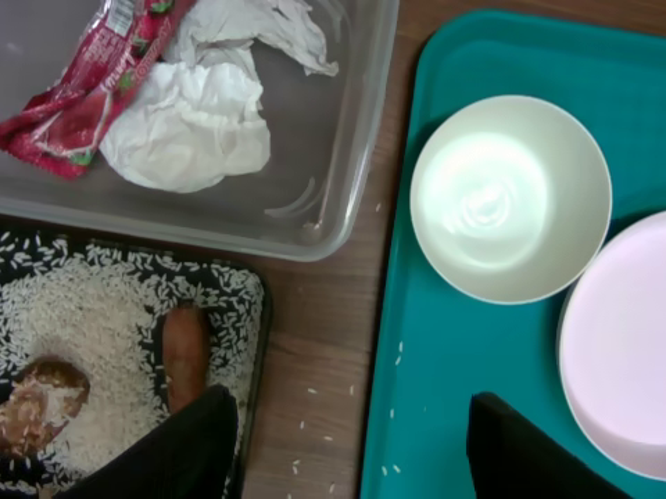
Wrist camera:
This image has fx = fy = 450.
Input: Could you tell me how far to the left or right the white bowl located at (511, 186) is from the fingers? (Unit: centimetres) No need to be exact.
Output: Should be 11 centimetres right.
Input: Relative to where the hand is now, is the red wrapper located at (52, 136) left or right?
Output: Confirmed: left.
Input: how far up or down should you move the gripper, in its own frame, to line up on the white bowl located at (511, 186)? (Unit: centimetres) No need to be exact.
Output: It's 2 centimetres down in the gripper's frame.
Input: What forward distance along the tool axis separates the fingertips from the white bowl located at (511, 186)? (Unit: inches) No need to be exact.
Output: Roughly 9 inches.
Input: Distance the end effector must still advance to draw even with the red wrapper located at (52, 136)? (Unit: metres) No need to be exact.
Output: Roughly 0.18 metres.
